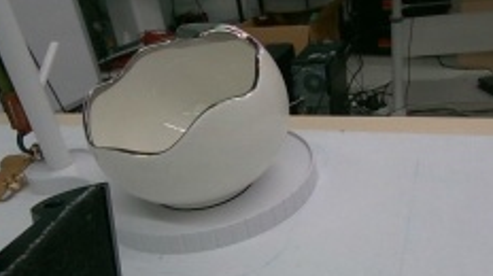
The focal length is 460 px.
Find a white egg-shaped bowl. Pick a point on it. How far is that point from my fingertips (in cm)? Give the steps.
Where the fingertips would meet: at (321, 209), depth ≈ 11.2 cm
White egg-shaped bowl: at (207, 119), depth ≈ 25.5 cm
Ahead = object depth − fingertip depth = 25.5 − 11.2 = 14.3 cm
Right of the fingertips ≈ -5.1 cm
Down from the fingertips ≈ -4.1 cm
Straight-line distance = √(ahead² + right² + down²) = √(14.3² + (-5.1)² + (-4.1)²) = 15.7 cm
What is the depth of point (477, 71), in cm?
236.0
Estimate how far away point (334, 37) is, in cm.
278.6
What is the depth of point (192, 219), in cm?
29.9
